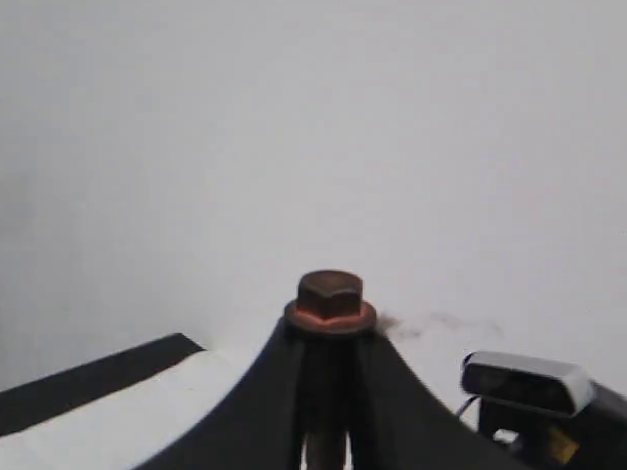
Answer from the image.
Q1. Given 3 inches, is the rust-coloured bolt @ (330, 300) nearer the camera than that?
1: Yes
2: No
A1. 2

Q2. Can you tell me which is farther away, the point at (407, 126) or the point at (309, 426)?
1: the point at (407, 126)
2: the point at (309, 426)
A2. 1

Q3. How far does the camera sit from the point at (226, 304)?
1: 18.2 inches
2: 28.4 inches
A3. 2

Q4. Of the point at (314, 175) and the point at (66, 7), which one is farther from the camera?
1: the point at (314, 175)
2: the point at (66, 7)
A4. 2

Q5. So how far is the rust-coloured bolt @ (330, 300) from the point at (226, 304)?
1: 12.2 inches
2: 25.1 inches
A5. 2

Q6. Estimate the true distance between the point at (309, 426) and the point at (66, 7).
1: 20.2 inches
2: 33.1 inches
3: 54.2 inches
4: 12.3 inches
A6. 2

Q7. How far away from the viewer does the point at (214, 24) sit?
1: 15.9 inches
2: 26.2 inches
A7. 2

